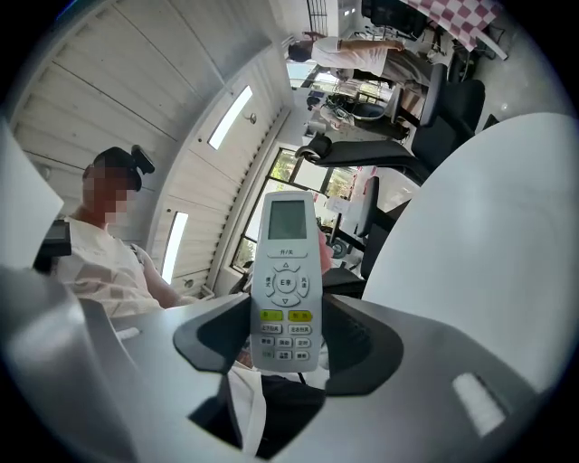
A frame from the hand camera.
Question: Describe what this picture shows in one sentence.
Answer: A gripper with dark jaws holds a white remote control in a bright room with black chairs, a white table and several people, seen through a wide-angle lens with the scene tilted sideways.

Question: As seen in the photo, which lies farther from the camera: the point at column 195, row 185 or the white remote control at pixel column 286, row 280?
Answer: the point at column 195, row 185

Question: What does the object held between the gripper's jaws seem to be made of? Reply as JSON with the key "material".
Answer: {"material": "plastic"}

